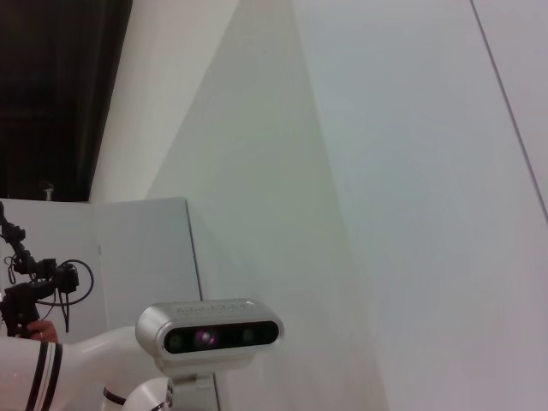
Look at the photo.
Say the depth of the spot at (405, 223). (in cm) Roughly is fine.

~79cm

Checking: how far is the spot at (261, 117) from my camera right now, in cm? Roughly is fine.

~162cm

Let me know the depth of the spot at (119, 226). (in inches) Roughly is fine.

~89in

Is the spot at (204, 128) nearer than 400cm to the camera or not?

yes

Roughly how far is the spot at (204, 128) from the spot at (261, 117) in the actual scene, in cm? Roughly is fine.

~55cm

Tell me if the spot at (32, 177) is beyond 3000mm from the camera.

yes

